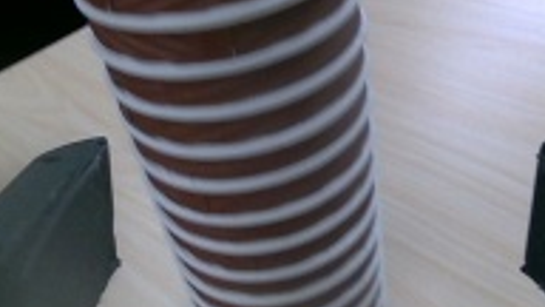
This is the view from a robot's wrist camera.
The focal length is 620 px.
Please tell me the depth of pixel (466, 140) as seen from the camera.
390 mm
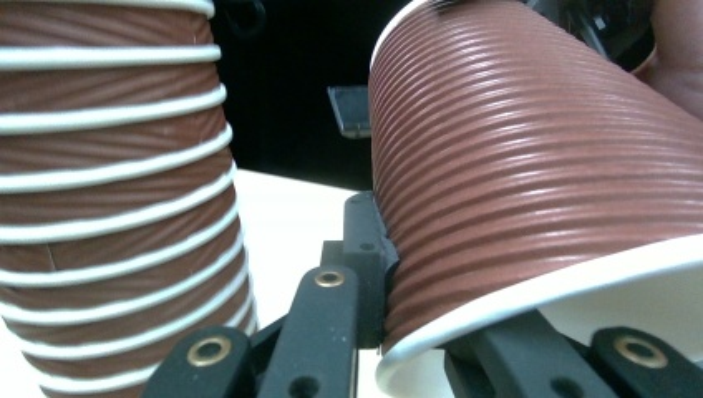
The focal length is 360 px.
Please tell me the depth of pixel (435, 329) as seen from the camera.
65 mm
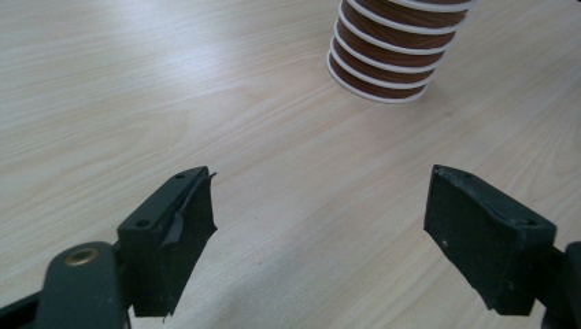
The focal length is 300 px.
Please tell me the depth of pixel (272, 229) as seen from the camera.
158 mm
